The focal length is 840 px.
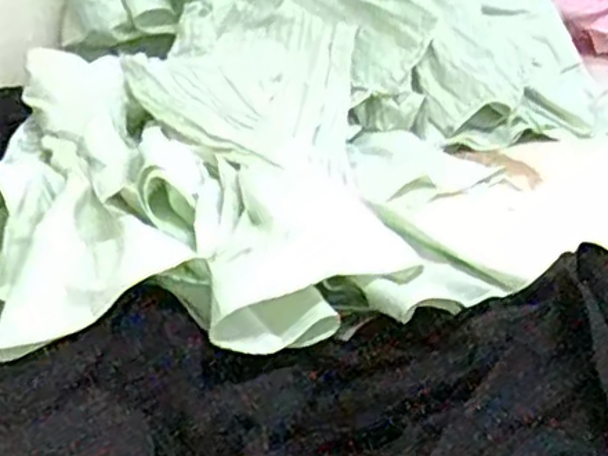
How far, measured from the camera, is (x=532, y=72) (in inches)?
44.94

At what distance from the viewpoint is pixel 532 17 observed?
1.230m

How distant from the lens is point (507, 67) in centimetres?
111.1

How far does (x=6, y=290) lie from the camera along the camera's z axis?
2.074 feet

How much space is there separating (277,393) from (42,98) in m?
0.529

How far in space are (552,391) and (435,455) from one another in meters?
0.096

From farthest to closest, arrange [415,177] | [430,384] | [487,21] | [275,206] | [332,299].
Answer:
[487,21] → [415,177] → [275,206] → [332,299] → [430,384]

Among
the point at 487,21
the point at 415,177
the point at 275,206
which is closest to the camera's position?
the point at 275,206

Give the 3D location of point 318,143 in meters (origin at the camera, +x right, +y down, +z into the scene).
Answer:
(0.018, -0.097, 0.963)

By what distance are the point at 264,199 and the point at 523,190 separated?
37.9 cm

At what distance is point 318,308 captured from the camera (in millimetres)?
600

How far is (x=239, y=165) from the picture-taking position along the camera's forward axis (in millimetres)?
779

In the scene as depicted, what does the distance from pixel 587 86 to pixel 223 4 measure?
53.0 centimetres

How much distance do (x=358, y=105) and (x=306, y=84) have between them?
7.0cm

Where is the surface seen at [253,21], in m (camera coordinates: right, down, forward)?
(-0.061, -0.259, 1.073)

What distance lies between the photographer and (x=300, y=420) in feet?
1.760

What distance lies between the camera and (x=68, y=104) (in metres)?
0.925

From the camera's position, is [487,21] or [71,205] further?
[487,21]

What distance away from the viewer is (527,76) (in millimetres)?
1127

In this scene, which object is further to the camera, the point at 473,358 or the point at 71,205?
the point at 71,205

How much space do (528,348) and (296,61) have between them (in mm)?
560

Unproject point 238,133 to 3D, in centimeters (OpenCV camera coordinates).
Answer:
(-7.2, -10.6, 96.1)

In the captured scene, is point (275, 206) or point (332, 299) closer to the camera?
point (332, 299)
